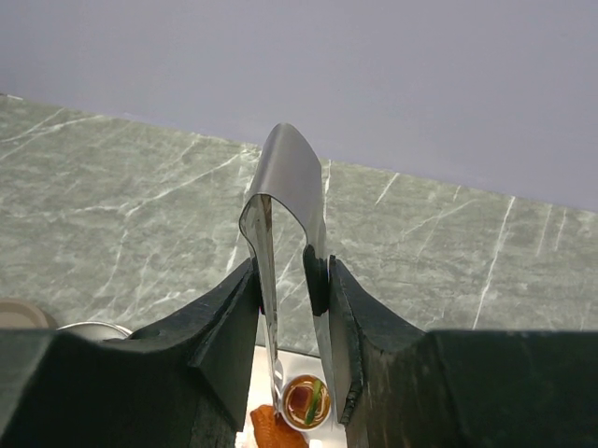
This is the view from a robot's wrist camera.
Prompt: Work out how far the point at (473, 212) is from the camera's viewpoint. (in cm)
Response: 45.1 centimeters

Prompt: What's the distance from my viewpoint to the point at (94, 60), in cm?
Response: 49.0 centimeters

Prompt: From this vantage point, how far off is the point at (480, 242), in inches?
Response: 16.7 inches

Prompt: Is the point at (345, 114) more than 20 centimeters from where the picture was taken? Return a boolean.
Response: True

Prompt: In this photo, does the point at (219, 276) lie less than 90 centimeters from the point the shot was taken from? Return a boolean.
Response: True

